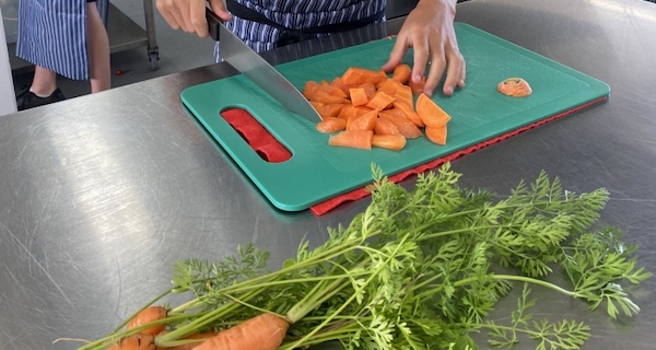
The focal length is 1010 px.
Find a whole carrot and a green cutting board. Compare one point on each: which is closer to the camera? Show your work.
Whole carrot: pixel (149, 318), depth ≈ 90.8 cm
Green cutting board: pixel (352, 164), depth ≈ 115.6 cm
Comparison: 90.8 < 115.6
Answer: whole carrot
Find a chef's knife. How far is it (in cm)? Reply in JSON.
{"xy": [258, 69], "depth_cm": 125.2}
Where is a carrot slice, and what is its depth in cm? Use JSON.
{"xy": [353, 139], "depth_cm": 118.3}
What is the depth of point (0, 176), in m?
1.127
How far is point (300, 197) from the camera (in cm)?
110.7
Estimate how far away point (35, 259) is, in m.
1.028
